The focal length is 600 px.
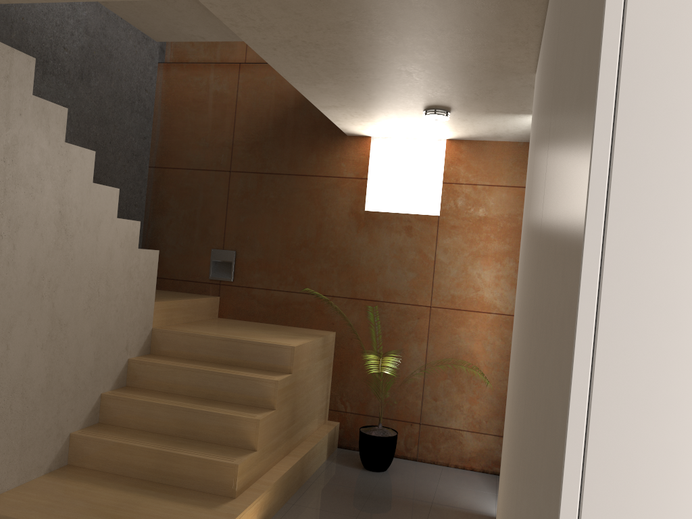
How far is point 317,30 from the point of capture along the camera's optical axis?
2677mm

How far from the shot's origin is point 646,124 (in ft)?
2.12

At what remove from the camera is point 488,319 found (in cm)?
457

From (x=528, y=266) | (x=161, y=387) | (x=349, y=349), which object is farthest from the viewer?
(x=349, y=349)

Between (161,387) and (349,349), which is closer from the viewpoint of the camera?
(161,387)

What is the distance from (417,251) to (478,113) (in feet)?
4.18

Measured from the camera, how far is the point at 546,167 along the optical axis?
56.6 inches

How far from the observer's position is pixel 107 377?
372cm

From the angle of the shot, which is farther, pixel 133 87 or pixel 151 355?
pixel 133 87

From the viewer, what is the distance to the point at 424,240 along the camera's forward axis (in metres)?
4.70

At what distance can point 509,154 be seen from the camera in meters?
4.56

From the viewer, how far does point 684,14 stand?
2.09 feet

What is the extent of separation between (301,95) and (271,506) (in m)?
3.18

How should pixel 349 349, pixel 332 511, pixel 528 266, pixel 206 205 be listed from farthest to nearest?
1. pixel 206 205
2. pixel 349 349
3. pixel 332 511
4. pixel 528 266

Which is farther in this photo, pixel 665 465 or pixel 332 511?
pixel 332 511

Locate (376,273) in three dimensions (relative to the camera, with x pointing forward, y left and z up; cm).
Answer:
(479, -25, -11)

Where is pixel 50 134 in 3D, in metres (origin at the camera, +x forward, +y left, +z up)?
(3.09, 1.52, 0.64)

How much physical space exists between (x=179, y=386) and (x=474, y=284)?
2.27 m

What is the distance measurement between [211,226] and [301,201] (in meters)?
0.83

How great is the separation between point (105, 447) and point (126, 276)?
3.44 feet

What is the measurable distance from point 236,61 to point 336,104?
1754mm

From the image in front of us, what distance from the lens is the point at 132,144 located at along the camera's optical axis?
5.08 metres

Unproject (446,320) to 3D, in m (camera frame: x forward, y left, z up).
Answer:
(4.65, -0.78, -0.47)
